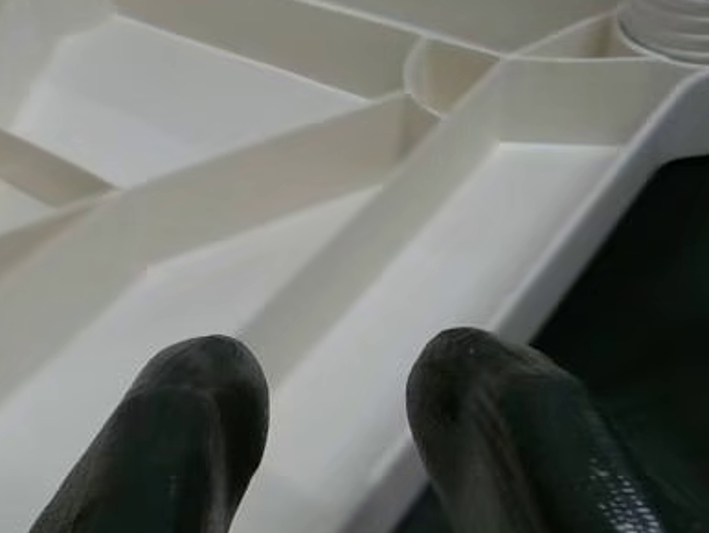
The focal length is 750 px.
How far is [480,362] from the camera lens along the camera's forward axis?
0.272 feet

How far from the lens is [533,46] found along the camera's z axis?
0.226 metres

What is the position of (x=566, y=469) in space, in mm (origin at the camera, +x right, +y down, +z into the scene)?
(18, 17, 64)

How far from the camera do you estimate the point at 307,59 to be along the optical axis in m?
0.269

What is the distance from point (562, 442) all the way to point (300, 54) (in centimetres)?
22.6

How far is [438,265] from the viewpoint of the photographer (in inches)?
7.90

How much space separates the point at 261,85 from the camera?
0.271 meters

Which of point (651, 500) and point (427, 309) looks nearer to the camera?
point (651, 500)

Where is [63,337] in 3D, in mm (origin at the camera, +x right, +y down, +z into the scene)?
(-79, 19, 195)

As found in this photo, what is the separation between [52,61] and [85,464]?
0.275m

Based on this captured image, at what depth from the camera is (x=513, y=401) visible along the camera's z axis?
0.073 m

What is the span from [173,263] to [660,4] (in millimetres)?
148

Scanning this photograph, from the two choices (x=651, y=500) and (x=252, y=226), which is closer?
(x=651, y=500)

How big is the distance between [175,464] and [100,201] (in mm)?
153

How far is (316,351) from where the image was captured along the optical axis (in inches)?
7.41

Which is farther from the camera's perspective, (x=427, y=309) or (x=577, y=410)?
(x=427, y=309)

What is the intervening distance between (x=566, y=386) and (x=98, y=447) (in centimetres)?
4.6

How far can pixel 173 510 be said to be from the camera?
5.9 cm

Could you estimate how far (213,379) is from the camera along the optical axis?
8.0 cm

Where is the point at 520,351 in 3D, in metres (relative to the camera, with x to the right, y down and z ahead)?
(0.018, 0.010, 0.085)

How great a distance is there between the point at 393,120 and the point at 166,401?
16.8 cm
